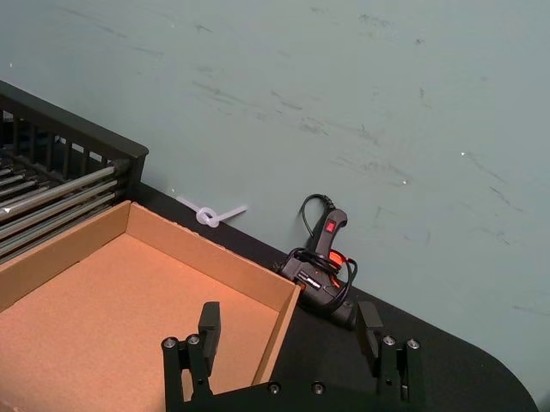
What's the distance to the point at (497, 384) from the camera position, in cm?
The point at (497, 384) sits about 36.8 cm away.
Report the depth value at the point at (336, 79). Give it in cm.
Roughly 35.2 cm.
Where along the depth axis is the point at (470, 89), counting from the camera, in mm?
Somewhere near 320 mm.
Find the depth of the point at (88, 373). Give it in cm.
Roughly 23.0 cm from the viewpoint.
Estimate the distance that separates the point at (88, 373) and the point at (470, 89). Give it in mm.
Straight line: 398 mm.
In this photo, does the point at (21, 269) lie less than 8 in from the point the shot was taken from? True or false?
False.
